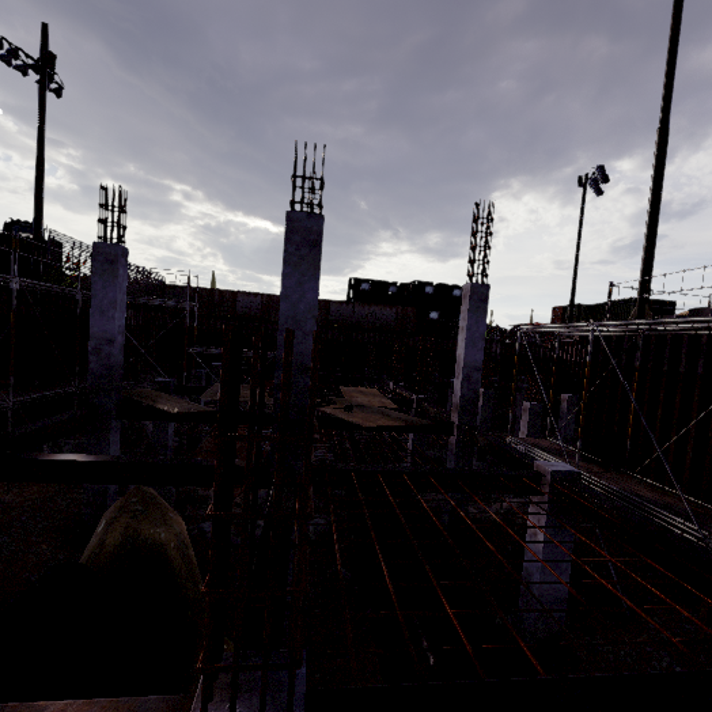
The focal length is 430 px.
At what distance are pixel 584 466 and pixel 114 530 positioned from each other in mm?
11459

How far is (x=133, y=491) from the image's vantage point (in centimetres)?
915

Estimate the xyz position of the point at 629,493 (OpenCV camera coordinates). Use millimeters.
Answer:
(6344, 3191, 9639)

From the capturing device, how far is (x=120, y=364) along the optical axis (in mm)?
11967

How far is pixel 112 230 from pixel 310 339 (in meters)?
7.59

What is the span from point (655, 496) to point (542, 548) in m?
3.86

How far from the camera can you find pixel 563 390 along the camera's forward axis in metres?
28.3

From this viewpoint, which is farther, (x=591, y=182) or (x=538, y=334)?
(x=538, y=334)

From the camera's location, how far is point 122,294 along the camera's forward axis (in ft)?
39.0

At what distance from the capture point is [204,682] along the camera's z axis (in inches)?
87.2

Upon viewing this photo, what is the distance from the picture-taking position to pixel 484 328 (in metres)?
12.6

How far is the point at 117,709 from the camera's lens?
2478mm

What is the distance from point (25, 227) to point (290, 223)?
28.6m

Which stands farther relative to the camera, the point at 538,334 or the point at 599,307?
the point at 538,334

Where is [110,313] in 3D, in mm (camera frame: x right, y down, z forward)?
(-6243, -1081, 11516)

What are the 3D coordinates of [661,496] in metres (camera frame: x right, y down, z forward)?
(7.03, 3.24, 9.55)

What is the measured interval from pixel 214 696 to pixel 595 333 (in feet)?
45.5

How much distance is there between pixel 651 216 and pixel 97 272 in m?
15.4

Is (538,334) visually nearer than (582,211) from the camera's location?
No

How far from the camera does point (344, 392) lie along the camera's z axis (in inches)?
712

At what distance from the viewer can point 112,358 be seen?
1156 cm
